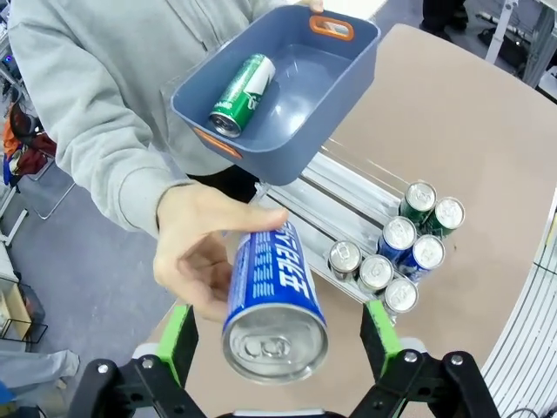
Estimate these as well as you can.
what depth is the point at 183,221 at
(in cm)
23.2 centimeters

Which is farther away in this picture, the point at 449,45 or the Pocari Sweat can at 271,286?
the point at 449,45

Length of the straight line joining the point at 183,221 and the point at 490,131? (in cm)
73.3 centimeters

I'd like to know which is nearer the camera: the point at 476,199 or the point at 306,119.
the point at 306,119

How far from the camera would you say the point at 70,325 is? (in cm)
161.2 centimeters

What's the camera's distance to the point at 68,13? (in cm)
30.7 centimeters

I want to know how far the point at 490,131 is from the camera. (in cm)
62.4 centimeters

